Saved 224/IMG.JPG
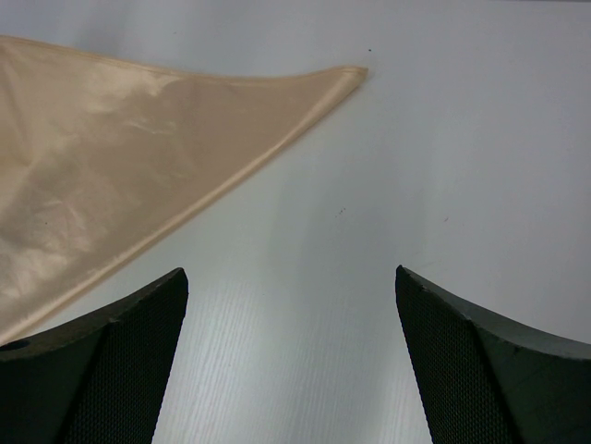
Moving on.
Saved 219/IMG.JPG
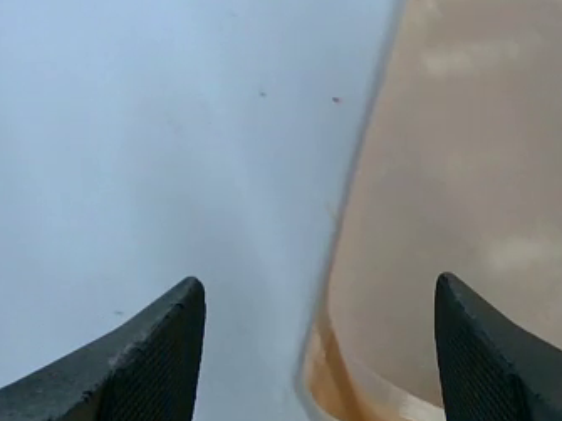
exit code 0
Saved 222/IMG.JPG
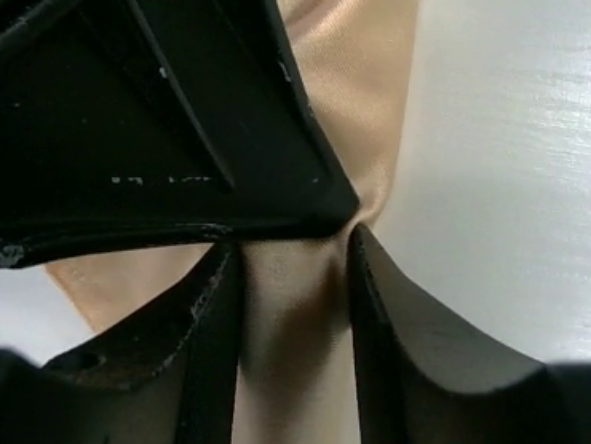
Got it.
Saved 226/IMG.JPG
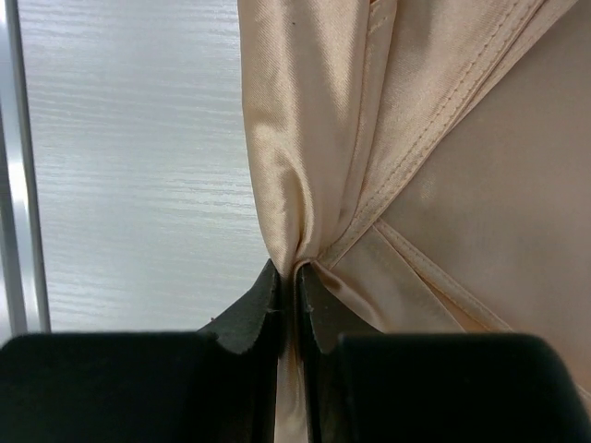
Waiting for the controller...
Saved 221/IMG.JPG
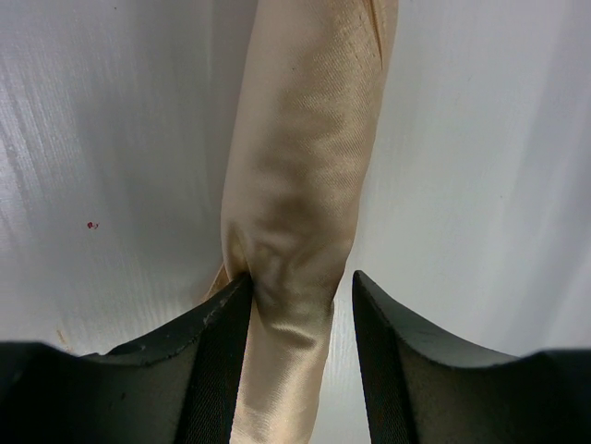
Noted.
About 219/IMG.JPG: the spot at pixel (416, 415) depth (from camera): 22.8 centimetres.
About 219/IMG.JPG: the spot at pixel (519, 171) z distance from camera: 25.6 centimetres.
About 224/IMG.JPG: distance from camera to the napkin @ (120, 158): 45.4 centimetres.
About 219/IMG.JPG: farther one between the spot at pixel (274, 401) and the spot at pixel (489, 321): The spot at pixel (274, 401).
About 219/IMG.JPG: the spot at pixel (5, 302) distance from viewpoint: 22.8 centimetres.
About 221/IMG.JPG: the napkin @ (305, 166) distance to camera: 11.9 centimetres.
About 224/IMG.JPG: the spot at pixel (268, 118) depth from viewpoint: 42.7 centimetres.
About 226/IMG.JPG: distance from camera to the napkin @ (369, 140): 13.5 centimetres.
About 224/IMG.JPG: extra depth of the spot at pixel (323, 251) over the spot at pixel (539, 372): 31.7 centimetres.
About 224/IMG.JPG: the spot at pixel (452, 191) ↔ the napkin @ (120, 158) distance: 39.5 centimetres.
